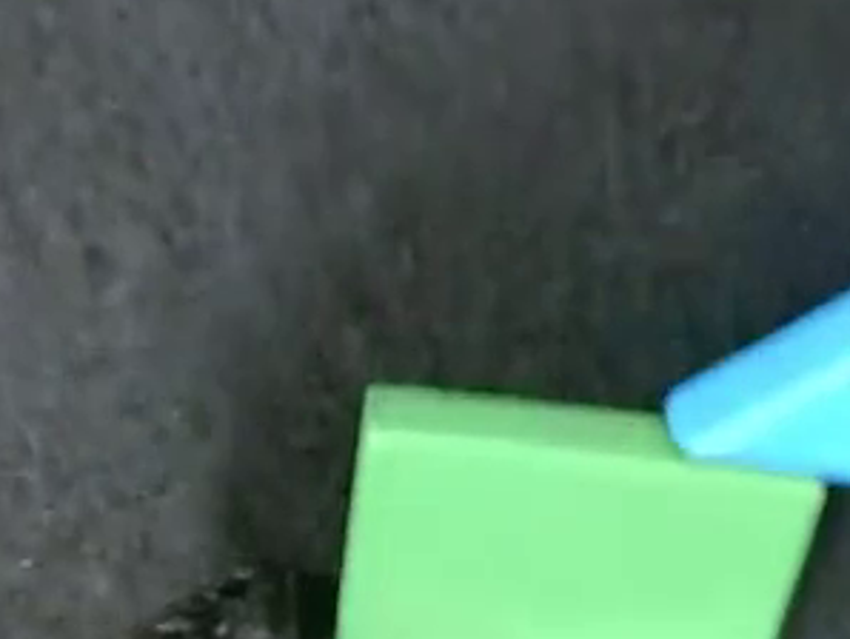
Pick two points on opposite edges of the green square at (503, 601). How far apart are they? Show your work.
Actual span: about 3.5 cm
Opposite edges: (342, 583), (776, 633)
Span in pixels = sqrt((776 - 342)^2 + (633 - 583)^2) = 437 px
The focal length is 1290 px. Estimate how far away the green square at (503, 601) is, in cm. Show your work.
Depth = focal length * actual span / span in pixels = 1290 * 3.5 / 437 = 10.3 cm
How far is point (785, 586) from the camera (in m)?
0.10
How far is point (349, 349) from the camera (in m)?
0.10
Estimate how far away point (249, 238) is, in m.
0.10
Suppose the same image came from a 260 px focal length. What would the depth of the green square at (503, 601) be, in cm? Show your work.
Depth = focal length * actual span / span in pixels = 260 * 3.5 / 437 = 2.1 cm
